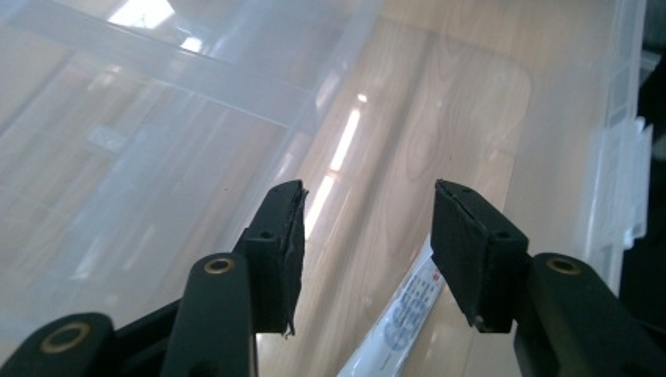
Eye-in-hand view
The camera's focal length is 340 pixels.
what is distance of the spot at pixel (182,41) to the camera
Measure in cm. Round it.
29cm
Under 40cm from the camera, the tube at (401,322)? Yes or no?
Yes
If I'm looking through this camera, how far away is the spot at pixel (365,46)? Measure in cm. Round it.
28cm
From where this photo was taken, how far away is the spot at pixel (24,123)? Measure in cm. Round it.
27cm
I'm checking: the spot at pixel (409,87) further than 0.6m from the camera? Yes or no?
No
